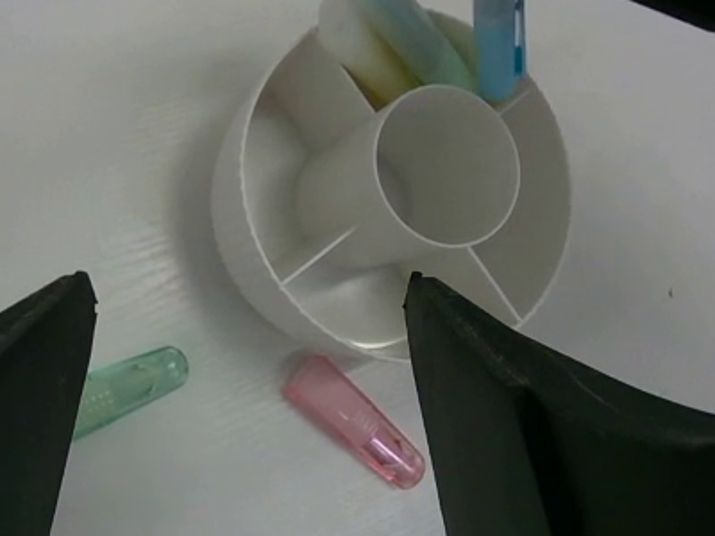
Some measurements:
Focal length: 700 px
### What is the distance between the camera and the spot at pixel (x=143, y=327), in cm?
33.1 cm

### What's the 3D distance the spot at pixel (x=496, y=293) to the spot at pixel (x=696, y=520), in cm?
24.7 cm

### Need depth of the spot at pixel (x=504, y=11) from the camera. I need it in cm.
24.0 cm

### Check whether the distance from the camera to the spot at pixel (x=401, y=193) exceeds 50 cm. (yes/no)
No

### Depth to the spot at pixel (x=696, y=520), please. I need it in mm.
56 mm

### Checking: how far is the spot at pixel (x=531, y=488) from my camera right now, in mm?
85 mm

